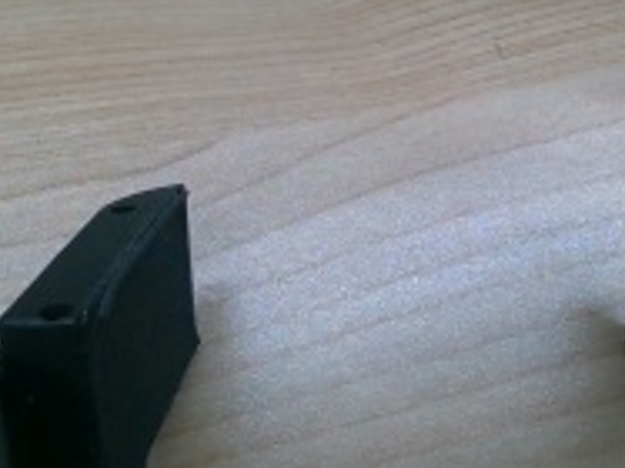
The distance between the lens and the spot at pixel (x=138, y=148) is 4.9 inches.
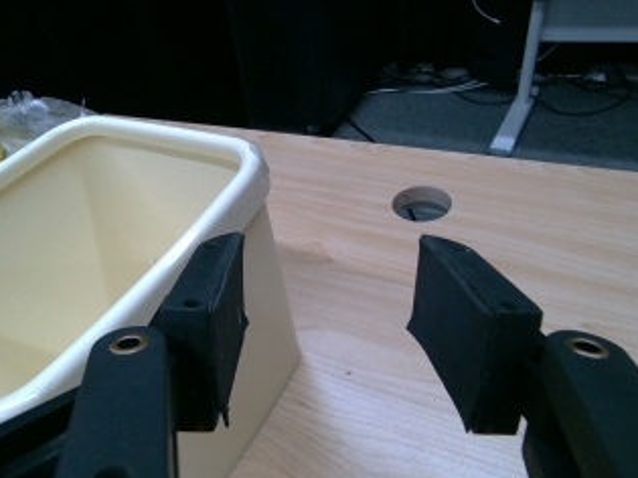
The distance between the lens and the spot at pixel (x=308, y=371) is 11.1 inches.
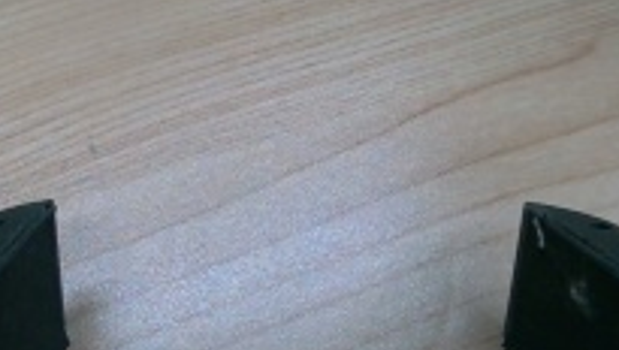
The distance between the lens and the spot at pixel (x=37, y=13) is 5.3 inches.
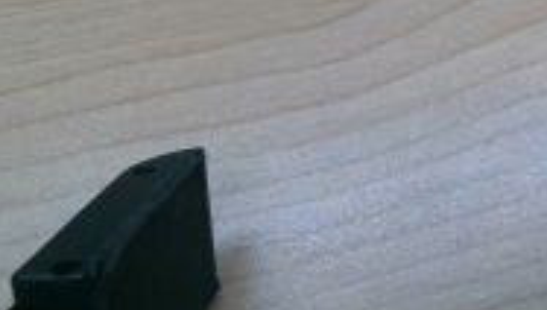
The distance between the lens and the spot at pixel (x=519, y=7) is 5.0 inches.
